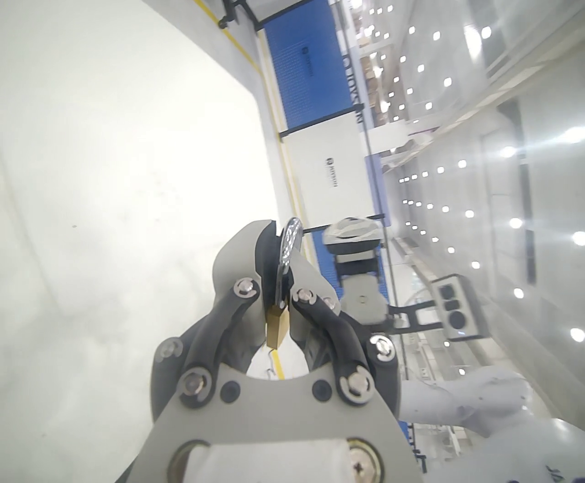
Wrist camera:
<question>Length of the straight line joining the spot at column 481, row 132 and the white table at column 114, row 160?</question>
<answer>591 cm</answer>
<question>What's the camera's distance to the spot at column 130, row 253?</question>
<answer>25 cm</answer>
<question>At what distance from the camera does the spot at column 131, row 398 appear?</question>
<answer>23 cm</answer>
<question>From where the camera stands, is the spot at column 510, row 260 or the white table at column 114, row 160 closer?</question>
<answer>the white table at column 114, row 160</answer>
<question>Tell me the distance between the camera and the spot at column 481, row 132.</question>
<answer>401 cm</answer>
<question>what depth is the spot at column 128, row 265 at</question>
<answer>25 cm</answer>
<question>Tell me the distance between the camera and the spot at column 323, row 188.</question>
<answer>306 cm</answer>
